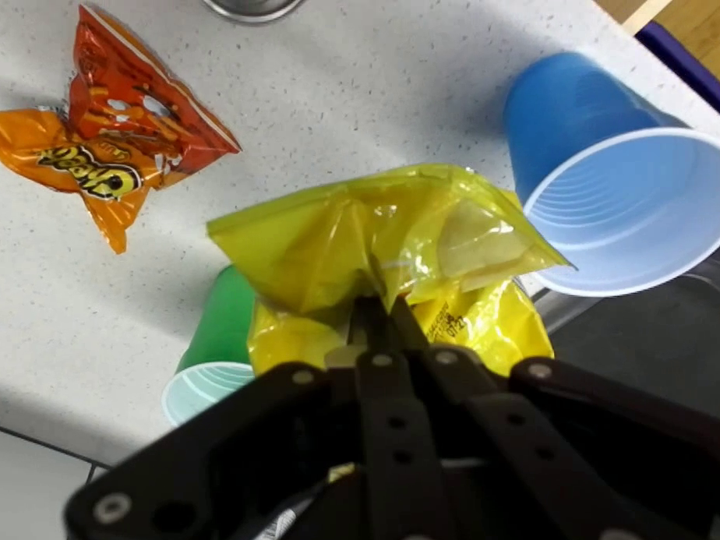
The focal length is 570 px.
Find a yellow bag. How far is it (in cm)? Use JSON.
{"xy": [414, 232], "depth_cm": 15.8}
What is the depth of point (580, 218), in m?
0.310
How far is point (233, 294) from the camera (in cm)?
40.7
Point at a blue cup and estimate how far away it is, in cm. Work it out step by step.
Pixel: (628, 181)
Edge pixels: (600, 68), (653, 285)
Span in pixels = √((653 - 600)² + (285 - 68)²) = 223 px
Physical span ≈ 11.4 cm
Depth = focal length · physical span / span in pixels = 570 · 11.4 / 223 = 29.1 cm
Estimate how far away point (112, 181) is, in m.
0.330
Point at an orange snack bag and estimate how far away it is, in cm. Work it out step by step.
Pixel: (139, 135)
Edge pixels: (52, 189), (167, 71)
Span in pixels = √((167 - 52)² + (189 - 71)²) = 165 px
Physical span ≈ 9.7 cm
Depth = focal length · physical span / span in pixels = 570 · 9.7 / 165 = 33.5 cm
